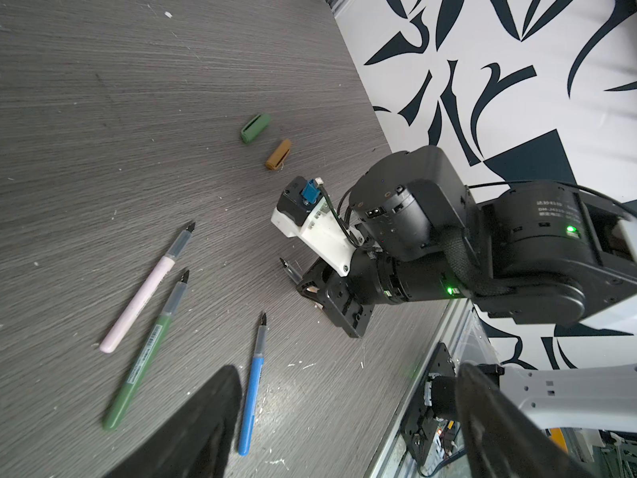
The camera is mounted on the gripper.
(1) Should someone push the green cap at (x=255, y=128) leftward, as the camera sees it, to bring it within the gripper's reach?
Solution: no
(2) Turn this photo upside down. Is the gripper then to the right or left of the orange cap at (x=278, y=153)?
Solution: left
